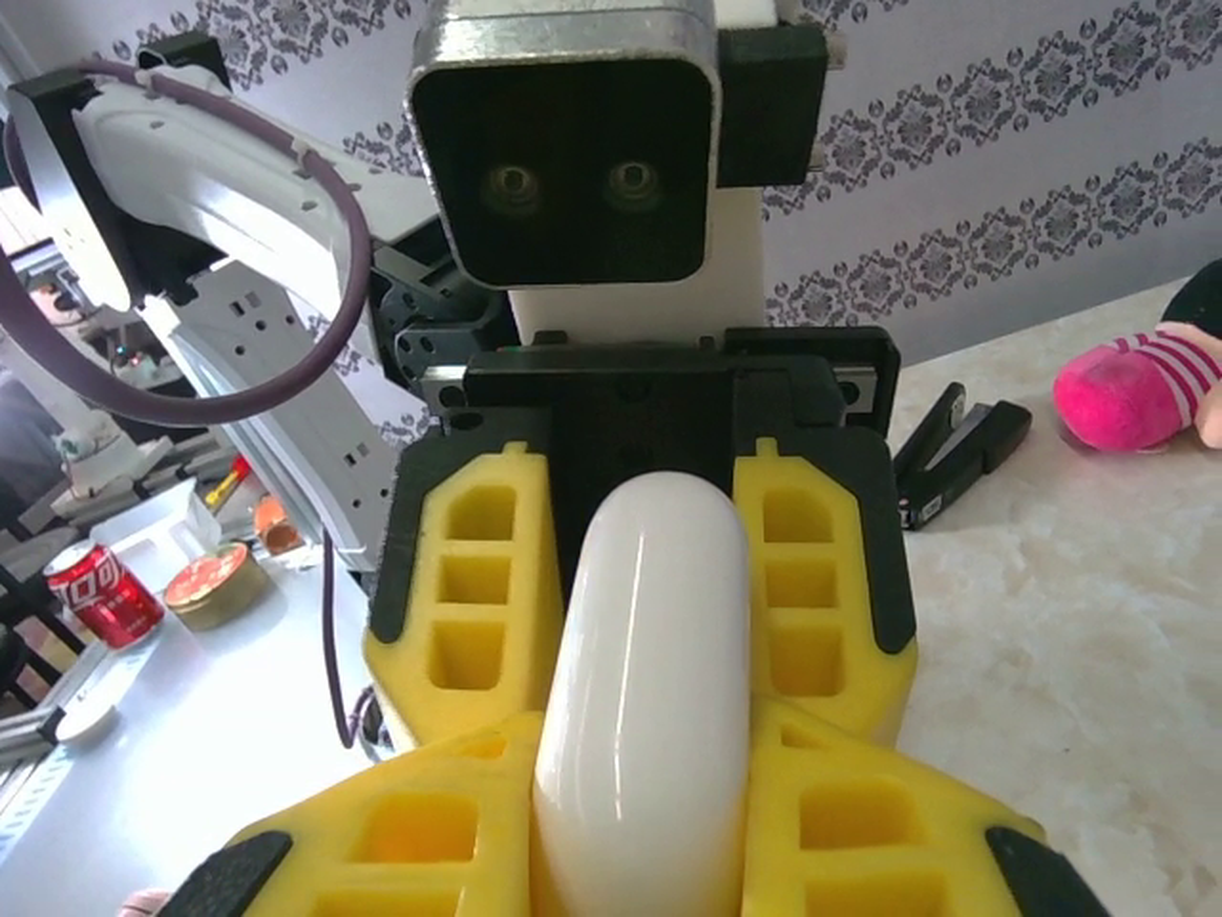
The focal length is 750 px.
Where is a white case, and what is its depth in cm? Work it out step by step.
Position in the image: (650, 554)
Edge pixels: (553, 689), (749, 702)
Size in pixels = sqrt((749 - 553)^2 + (702 - 689)^2) = 196 px
Actual size ≈ 2.0 cm
Depth = focal length * actual size / size in pixels = 750 * 2.0 / 196 = 7.7 cm
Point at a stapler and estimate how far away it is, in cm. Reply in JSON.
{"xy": [965, 449], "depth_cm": 55.7}
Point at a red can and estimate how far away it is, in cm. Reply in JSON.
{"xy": [115, 593], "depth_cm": 79.3}
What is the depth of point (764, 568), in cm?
11.2
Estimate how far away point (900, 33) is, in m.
0.63
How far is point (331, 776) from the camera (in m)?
0.55
